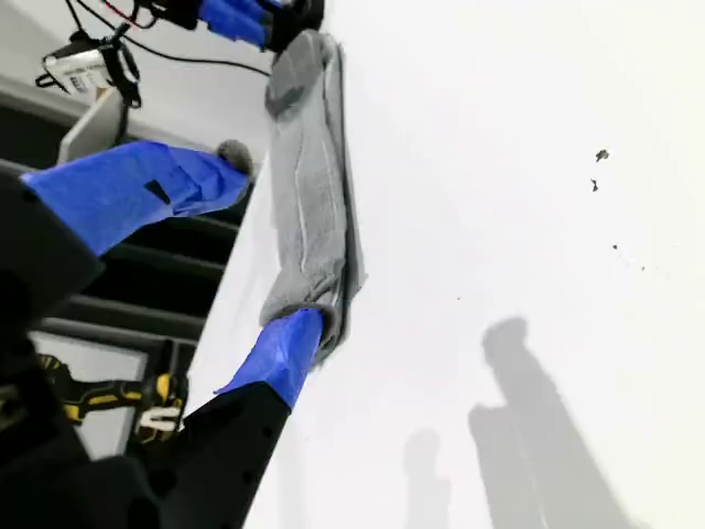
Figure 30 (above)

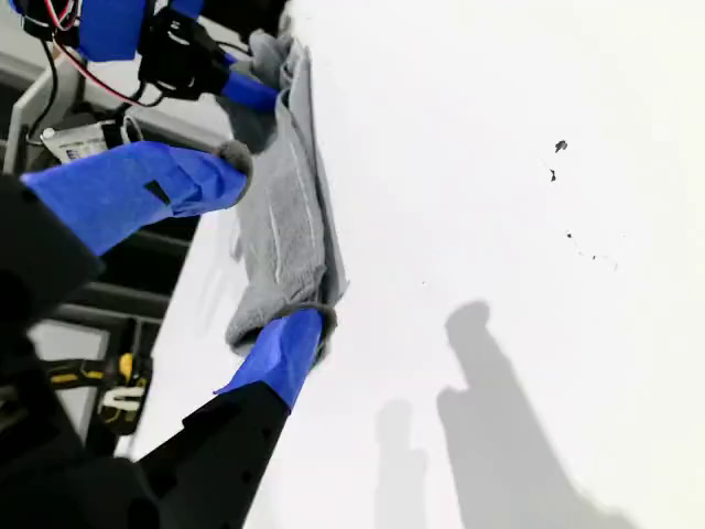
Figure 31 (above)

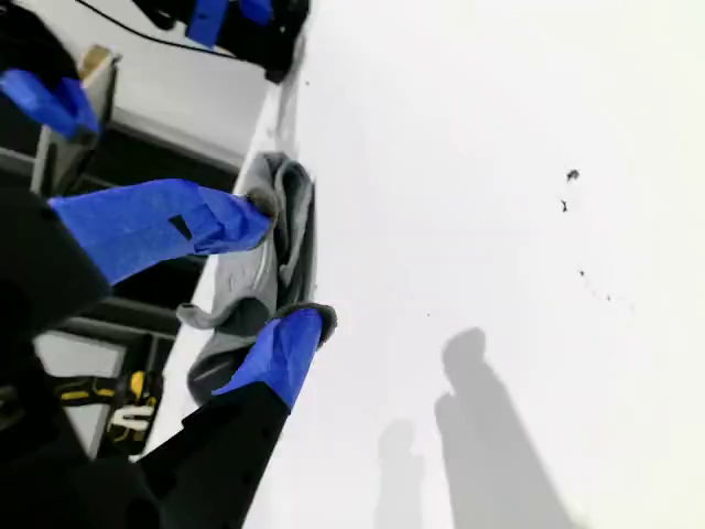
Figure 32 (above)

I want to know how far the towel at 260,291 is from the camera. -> Approx. 28.9 cm
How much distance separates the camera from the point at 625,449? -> Approx. 10.3 cm
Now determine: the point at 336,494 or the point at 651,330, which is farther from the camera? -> The point at 336,494
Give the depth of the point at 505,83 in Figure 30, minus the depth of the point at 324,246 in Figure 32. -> -10.5 cm
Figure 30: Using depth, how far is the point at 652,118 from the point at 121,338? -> Approx. 201.0 cm
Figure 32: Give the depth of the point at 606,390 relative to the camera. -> Approx. 11.0 cm
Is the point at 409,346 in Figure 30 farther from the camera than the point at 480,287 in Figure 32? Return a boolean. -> True
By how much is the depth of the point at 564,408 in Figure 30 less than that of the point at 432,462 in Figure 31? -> 2.6 cm
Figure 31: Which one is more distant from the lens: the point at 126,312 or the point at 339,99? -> The point at 126,312
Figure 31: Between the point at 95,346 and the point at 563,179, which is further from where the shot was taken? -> The point at 95,346
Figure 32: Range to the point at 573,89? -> Approx. 14.4 cm
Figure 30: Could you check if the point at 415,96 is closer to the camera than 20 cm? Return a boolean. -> False
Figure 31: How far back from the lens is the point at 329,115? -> Approx. 32.1 cm
